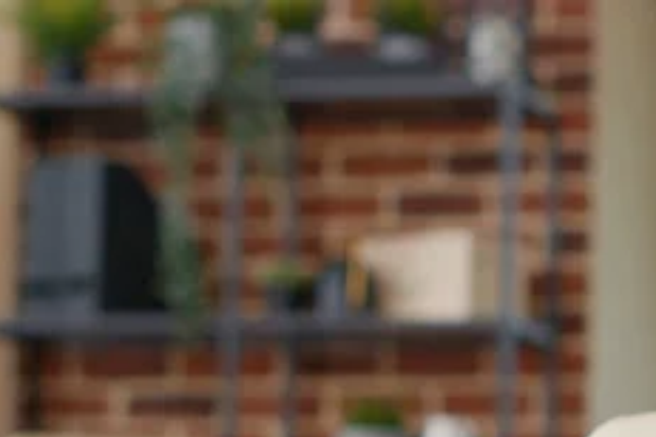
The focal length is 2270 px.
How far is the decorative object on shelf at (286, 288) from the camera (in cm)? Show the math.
Opposite edges: (288, 256), (288, 313)
Real size ≈ 12.3 cm
Apparent size = 313 − 256 = 57 px
Distance from the camera = focal length × real size ÷ apparent size = 2270 × 12.3 ÷ 57 = 489.8 cm
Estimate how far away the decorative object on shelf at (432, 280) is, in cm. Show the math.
Opposite edges: (351, 255), (497, 248)
Real size ≈ 31.0 cm
Apparent size = √((497 − 351)² + (255 − 248)²) = 146 px
Distance from the camera = focal length × real size ÷ apparent size = 2270 × 31.0 ÷ 146 = 482.0 cm
